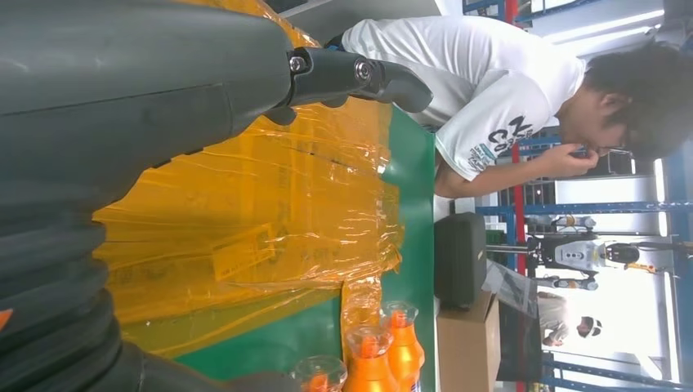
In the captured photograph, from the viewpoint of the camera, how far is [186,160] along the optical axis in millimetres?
276

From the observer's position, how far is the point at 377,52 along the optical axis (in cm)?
93.4

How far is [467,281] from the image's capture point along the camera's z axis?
34.84 inches

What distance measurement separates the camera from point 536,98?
74.7 centimetres
